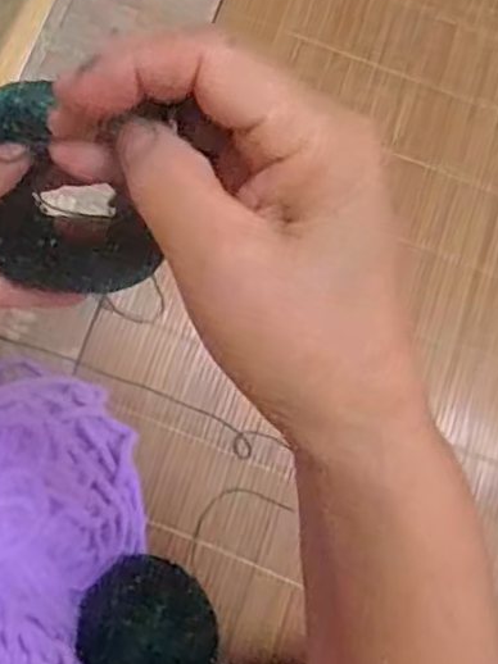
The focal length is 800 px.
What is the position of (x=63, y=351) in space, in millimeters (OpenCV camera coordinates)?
(-125, 13, 533)

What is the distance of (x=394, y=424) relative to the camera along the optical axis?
0.707 feet

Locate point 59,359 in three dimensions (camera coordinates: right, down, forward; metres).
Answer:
(-0.128, 0.018, 0.533)

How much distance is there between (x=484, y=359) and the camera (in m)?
0.590

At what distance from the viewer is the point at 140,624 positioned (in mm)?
485

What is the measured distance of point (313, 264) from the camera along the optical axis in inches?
8.01

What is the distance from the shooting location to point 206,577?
1.733ft

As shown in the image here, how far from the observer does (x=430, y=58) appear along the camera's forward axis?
0.606 meters

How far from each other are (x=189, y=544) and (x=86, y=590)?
76 mm

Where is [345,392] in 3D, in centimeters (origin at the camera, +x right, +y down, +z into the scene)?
(2.3, 1.4, 21.2)

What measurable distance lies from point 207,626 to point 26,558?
0.114 m

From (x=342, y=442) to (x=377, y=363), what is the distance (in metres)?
0.023

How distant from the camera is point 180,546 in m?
0.534

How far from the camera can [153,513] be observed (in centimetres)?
53.7

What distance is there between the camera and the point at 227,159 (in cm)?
22.1
